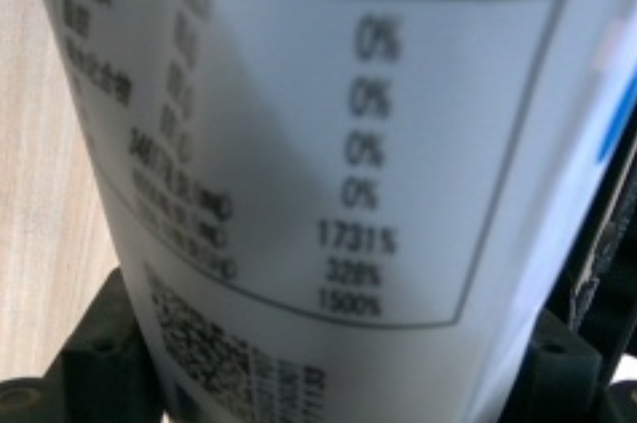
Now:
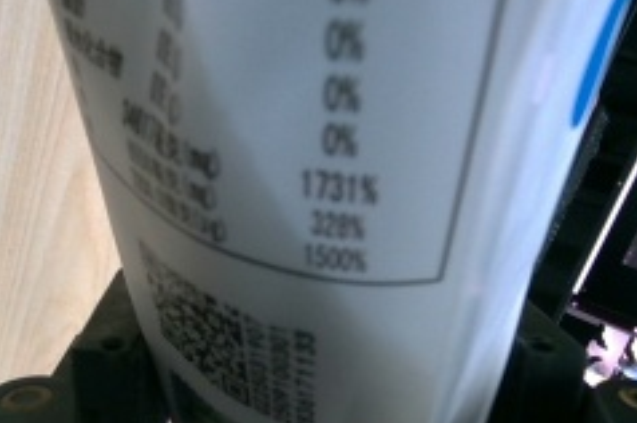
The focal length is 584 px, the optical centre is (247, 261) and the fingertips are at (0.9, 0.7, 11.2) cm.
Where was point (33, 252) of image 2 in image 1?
[90, 267]
